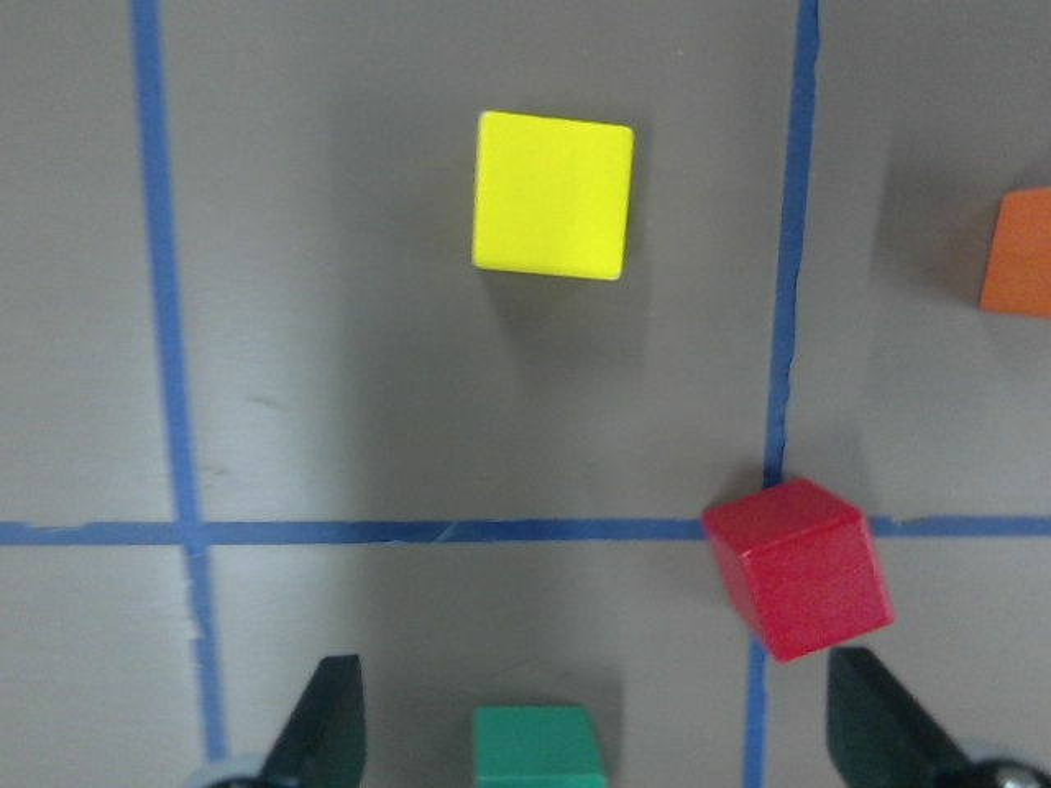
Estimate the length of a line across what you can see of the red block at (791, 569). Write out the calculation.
Physical size: about 5.9 cm
Opposite edges: (729, 592), (871, 541)
Size in pixels = sqrt((871 - 729)^2 + (592 - 541)^2) = 151 px
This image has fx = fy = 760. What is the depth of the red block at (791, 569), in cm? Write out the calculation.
Distance = focal length * physical size / size in pixels = 760 * 5.9 / 151 = 29.7 cm
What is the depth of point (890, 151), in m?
0.303
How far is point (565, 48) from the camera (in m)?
0.285
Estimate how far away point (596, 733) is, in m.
0.340
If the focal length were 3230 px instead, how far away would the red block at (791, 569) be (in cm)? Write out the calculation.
Distance = focal length * physical size / size in pixels = 3230 * 5.9 / 151 = 126.2 cm
